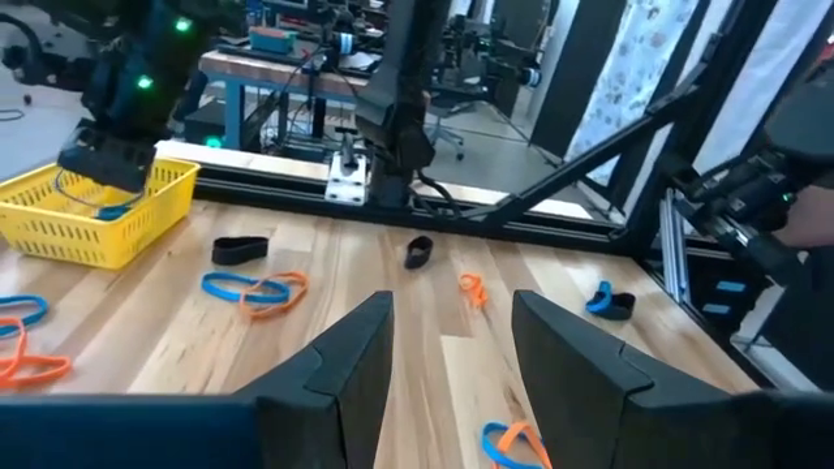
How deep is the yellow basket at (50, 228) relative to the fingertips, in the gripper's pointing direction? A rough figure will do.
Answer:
about 9 inches
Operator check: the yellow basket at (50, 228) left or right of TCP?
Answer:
left
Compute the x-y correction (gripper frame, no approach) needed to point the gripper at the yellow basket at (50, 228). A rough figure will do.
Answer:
12 inches to the left; 2 inches down
